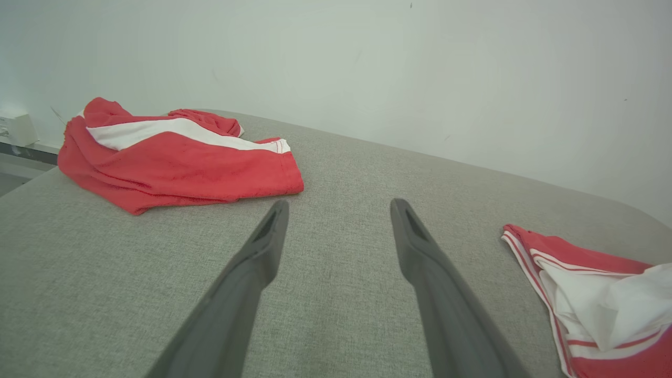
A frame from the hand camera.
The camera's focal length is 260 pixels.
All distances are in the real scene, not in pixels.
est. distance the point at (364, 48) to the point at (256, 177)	437 millimeters
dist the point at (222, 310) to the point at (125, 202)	227 millimeters
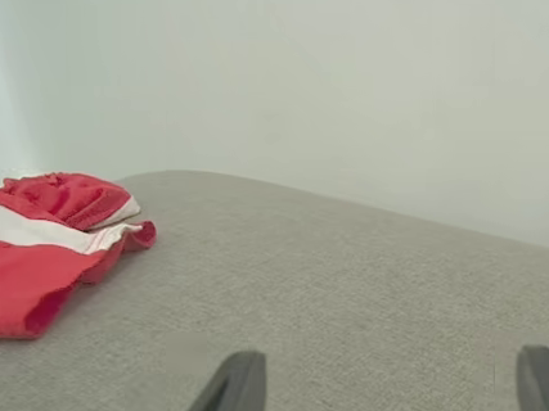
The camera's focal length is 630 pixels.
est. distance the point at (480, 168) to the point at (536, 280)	269 millimeters
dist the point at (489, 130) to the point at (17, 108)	860 millimeters
